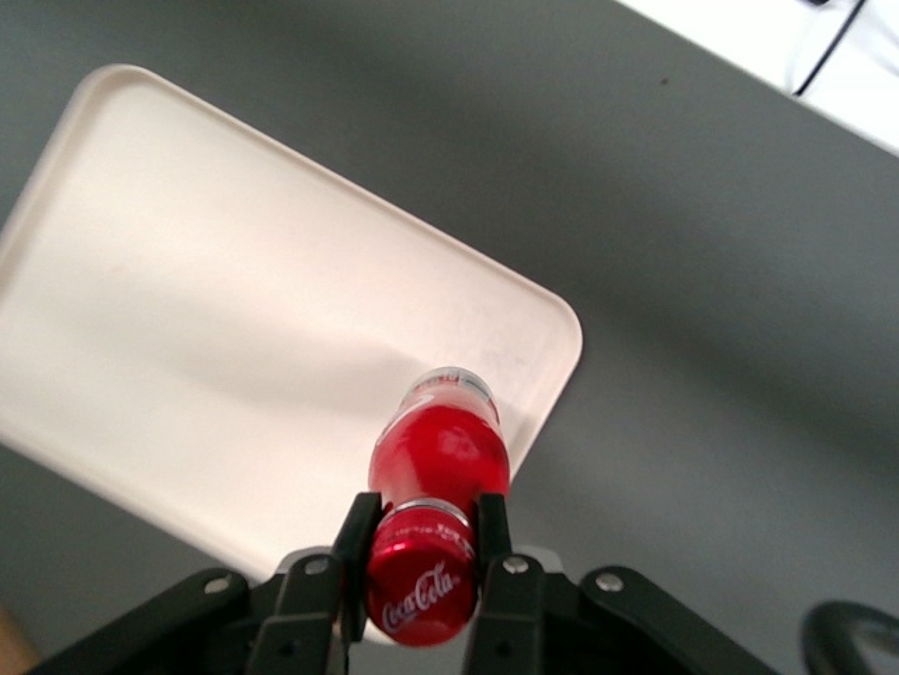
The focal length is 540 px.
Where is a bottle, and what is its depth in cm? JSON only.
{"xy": [438, 456], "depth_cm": 15.7}
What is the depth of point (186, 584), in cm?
10.4
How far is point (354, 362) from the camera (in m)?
0.37
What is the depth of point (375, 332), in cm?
37.1
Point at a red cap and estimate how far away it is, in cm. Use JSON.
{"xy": [423, 587], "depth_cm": 11.5}
